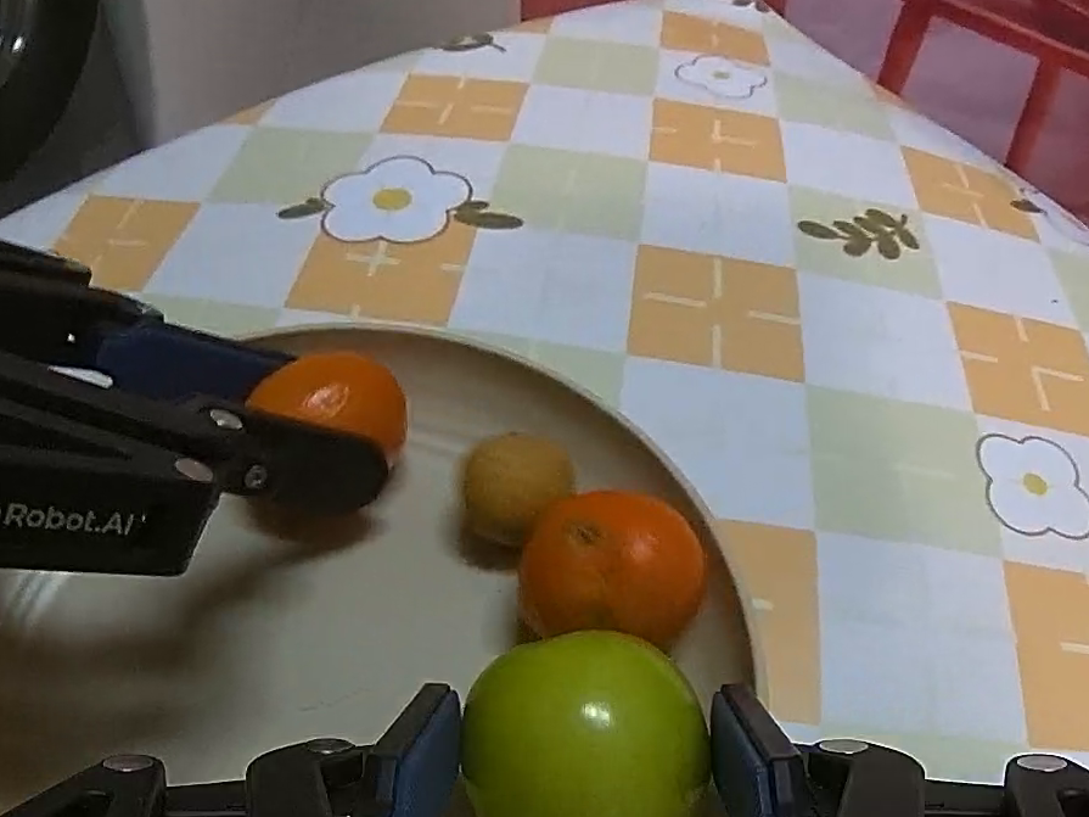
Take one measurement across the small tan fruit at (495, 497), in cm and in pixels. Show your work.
True size ≈ 2.9 cm
Edges: (464, 531), (550, 440)
Apparent size = sqrt((550 - 464)^2 + (531 - 440)^2) = 125 px
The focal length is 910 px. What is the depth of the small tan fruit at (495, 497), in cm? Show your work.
Depth = focal length * true size / apparent size = 910 * 2.9 / 125 = 21.1 cm
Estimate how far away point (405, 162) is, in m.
0.330
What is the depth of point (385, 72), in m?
0.379
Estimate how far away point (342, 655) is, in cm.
20.1
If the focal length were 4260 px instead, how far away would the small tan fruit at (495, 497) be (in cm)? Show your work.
Depth = focal length * true size / apparent size = 4260 * 2.9 / 125 = 98.8 cm
